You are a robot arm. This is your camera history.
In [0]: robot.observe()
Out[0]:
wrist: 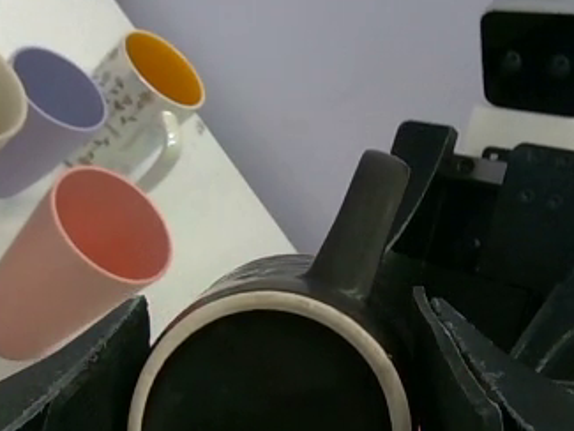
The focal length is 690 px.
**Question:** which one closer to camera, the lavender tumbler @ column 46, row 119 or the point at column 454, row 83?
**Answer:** the lavender tumbler @ column 46, row 119

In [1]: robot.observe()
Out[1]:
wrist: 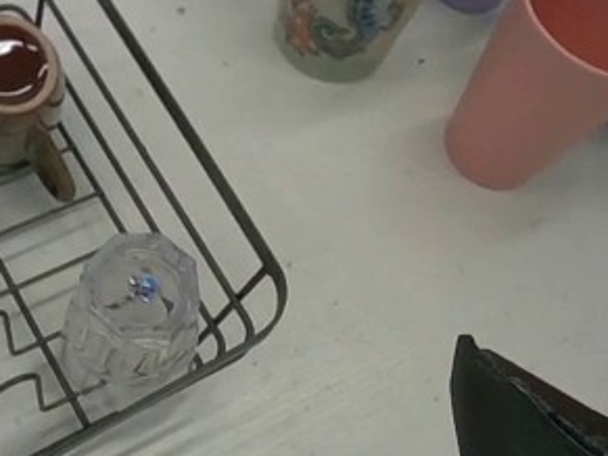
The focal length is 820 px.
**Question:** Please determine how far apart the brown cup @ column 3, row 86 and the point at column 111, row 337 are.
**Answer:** 11.8 centimeters

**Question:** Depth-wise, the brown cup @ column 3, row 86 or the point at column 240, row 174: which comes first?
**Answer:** the brown cup @ column 3, row 86

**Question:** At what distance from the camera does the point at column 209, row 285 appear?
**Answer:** 43.0 centimeters

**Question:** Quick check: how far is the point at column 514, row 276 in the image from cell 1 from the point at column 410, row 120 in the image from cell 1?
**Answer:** 11.6 centimeters

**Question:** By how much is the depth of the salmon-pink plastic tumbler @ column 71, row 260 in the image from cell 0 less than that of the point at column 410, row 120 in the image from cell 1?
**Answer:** 11.9 centimeters

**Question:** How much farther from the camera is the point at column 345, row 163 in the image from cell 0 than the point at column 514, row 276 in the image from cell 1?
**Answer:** 35.8 centimeters

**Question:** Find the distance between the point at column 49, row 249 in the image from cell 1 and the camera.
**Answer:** 41.8 centimeters

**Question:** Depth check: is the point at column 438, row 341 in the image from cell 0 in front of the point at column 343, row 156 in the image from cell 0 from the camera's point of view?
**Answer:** yes

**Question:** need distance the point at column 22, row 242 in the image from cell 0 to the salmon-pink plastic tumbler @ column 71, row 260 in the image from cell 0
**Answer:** 4.6 centimeters

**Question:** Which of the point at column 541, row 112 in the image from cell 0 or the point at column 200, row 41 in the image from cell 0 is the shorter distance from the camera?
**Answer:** the point at column 541, row 112 in the image from cell 0

